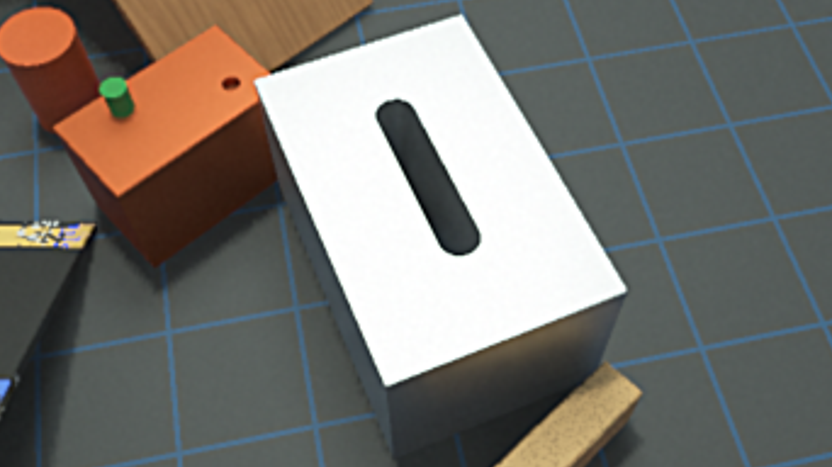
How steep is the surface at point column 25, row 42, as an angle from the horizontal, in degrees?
0 degrees
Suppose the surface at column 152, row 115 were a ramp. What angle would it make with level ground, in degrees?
0 degrees
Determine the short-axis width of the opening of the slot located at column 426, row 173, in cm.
1.5 cm
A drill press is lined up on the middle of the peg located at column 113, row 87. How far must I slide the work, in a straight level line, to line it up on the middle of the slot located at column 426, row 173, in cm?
11.8 cm
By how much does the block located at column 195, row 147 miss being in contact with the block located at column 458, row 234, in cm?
0.4 cm
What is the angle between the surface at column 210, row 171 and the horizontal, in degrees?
90 degrees
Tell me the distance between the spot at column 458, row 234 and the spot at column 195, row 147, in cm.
9.9 cm
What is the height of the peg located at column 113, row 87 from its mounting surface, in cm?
1.1 cm
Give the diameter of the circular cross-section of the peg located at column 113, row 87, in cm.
0.9 cm
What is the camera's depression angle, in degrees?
58 degrees
